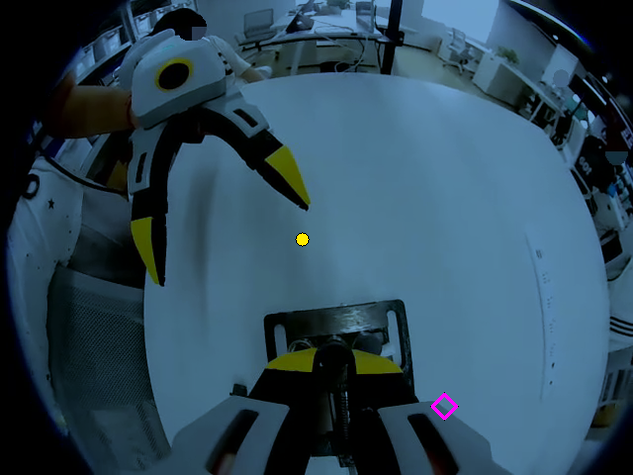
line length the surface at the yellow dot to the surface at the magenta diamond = 0.25 meters
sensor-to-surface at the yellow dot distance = 0.22 meters
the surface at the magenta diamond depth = 0.15 meters
